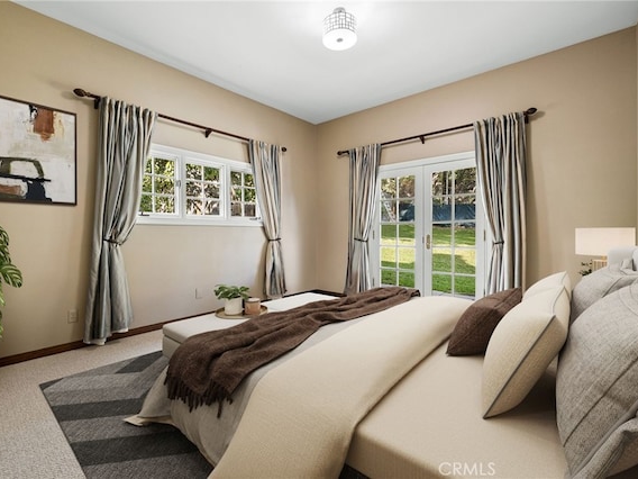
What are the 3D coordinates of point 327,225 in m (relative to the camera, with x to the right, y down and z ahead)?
(0.14, -0.23, 5.31)

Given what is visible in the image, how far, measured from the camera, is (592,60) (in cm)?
314

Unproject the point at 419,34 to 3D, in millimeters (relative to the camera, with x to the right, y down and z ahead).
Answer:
(959, -1959, 3058)

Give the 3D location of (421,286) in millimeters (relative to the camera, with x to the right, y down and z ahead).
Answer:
(1385, 631, 4319)

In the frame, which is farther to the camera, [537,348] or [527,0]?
[527,0]

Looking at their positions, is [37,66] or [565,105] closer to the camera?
[37,66]

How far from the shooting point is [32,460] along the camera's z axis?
1.49 meters

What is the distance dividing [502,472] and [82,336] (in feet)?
11.5

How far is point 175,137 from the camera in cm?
363

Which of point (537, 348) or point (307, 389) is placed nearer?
point (537, 348)

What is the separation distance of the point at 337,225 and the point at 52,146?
3.64 meters

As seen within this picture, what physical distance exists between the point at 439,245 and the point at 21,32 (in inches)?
186

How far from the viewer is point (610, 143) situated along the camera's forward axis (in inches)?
121

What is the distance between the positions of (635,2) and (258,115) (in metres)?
3.94

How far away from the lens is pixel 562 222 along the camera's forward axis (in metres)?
3.33

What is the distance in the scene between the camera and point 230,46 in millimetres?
3246

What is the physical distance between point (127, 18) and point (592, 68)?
4.41 m

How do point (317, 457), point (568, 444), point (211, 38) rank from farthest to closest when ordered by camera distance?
1. point (211, 38)
2. point (317, 457)
3. point (568, 444)

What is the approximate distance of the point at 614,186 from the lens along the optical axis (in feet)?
10.0

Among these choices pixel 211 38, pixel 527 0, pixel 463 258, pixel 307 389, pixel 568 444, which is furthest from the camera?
pixel 463 258

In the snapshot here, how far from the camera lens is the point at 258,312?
8.37ft

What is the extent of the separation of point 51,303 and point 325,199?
12.4 feet

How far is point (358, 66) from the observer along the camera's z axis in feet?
12.0
